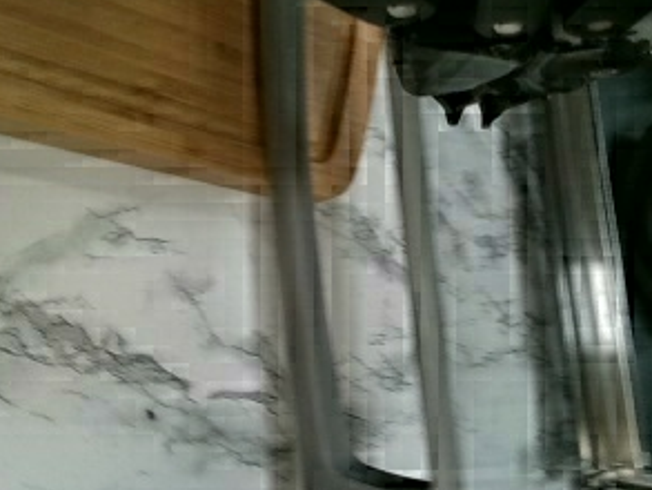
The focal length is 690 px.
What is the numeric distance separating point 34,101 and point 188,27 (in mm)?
68

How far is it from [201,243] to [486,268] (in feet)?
0.561

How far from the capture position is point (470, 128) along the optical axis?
39.1 centimetres

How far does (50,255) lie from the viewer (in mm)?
249

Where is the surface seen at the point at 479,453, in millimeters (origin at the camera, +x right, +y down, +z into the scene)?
(80, 108, 356)

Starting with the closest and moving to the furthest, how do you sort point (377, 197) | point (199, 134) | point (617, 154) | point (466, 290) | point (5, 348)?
point (5, 348), point (199, 134), point (377, 197), point (466, 290), point (617, 154)

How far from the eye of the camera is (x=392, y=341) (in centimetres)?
33.3

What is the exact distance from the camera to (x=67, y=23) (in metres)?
0.246

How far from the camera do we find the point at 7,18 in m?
0.235

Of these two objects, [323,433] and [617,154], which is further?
[617,154]

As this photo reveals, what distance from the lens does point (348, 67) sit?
1.034 ft

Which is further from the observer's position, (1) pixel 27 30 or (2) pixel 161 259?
(2) pixel 161 259

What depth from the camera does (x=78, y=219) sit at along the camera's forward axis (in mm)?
257

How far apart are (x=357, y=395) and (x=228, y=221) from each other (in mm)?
100

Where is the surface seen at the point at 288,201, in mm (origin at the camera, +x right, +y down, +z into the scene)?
(-15, -17, 274)

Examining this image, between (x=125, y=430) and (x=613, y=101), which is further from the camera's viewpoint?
(x=613, y=101)

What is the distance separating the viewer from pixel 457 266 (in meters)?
0.367

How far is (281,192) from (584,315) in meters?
0.193

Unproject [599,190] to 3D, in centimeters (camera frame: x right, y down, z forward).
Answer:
(14.8, -2.9, 36.6)

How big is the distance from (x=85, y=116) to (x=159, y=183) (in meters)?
0.042

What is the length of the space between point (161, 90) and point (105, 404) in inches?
4.62

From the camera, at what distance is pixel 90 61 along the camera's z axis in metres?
0.248

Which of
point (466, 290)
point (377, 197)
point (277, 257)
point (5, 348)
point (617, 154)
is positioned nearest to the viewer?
point (5, 348)
